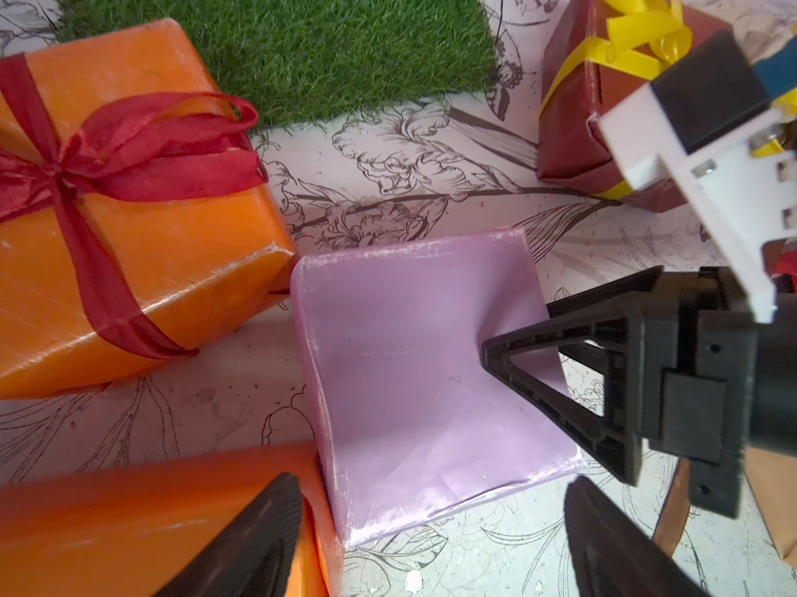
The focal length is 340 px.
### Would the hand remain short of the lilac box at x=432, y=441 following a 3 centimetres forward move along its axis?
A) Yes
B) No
A) Yes

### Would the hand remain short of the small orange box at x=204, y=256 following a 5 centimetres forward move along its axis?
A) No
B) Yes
B) Yes

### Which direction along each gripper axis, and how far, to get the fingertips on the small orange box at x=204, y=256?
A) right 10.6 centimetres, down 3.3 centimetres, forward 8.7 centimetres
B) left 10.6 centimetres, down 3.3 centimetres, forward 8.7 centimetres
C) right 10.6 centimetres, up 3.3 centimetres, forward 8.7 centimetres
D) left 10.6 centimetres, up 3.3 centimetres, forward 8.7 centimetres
D) left 10.6 centimetres, up 3.3 centimetres, forward 8.7 centimetres

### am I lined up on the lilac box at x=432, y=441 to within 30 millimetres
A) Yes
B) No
B) No

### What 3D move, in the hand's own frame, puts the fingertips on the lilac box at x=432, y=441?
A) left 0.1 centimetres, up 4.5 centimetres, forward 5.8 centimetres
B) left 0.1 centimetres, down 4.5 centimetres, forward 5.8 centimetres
B) left 0.1 centimetres, down 4.5 centimetres, forward 5.8 centimetres

